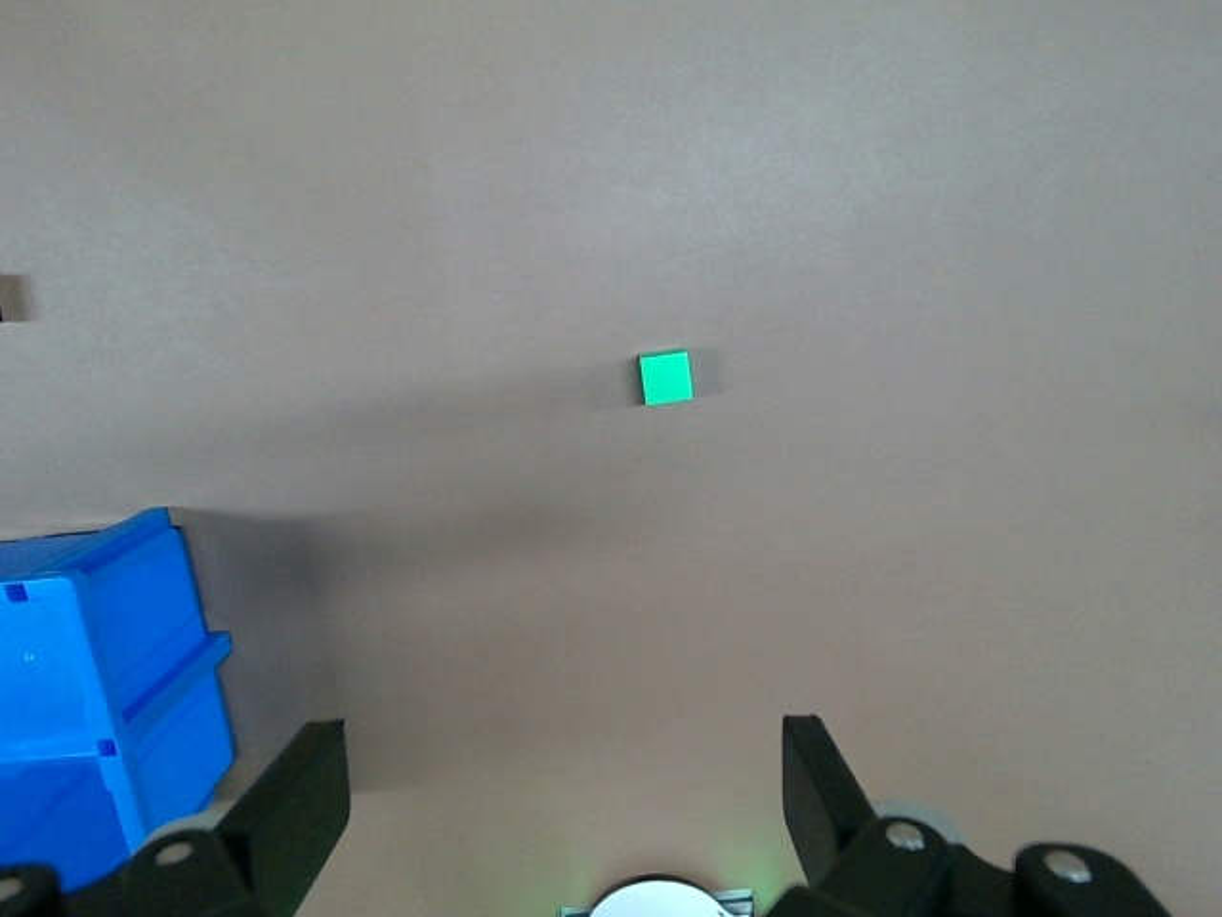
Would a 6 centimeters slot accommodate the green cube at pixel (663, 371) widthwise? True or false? True
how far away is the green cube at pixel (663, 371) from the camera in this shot 55.0 centimeters from the camera.
